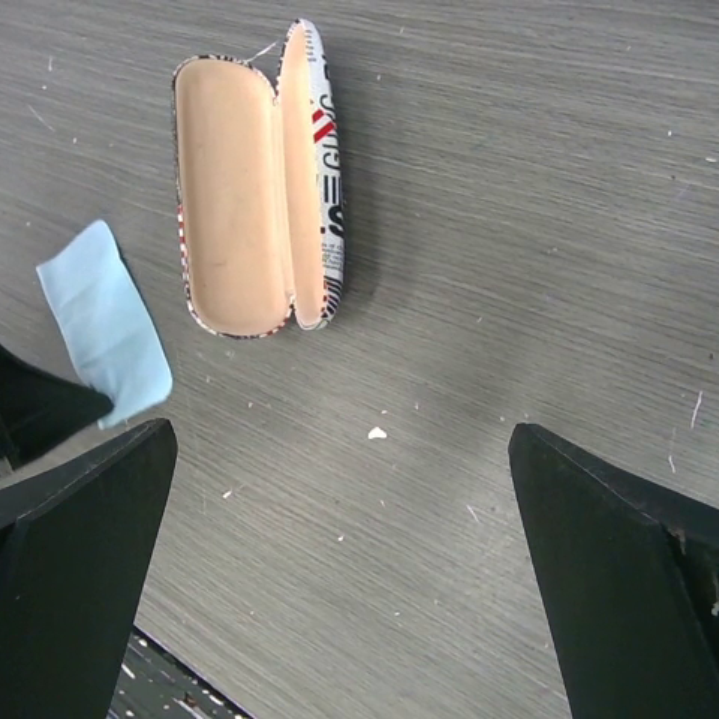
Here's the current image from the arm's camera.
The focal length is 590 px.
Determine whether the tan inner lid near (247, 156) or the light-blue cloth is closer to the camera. The tan inner lid.
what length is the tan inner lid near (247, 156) About 15.2 cm.
